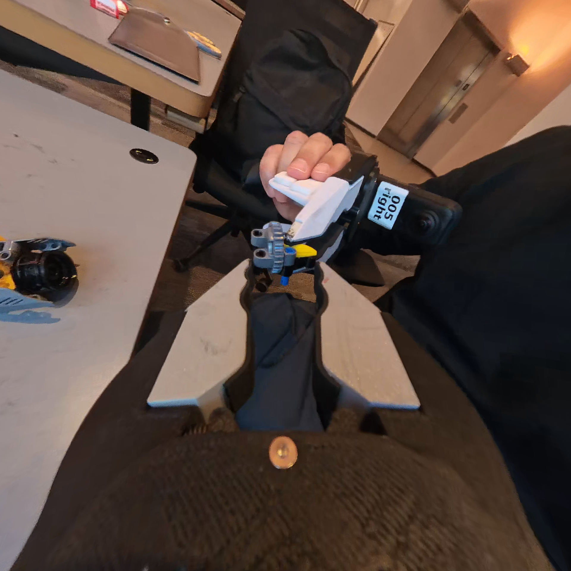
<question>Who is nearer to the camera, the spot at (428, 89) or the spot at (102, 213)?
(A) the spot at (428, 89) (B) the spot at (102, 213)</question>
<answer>(B) the spot at (102, 213)</answer>
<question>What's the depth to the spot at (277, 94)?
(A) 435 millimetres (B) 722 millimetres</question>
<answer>(B) 722 millimetres</answer>
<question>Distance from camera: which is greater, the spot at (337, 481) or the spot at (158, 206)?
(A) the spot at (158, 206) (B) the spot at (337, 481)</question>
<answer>(A) the spot at (158, 206)</answer>
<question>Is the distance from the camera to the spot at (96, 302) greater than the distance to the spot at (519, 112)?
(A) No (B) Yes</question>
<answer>(A) No</answer>
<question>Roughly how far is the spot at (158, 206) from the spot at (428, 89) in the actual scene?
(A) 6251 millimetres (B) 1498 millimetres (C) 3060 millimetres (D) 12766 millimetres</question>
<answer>(A) 6251 millimetres</answer>
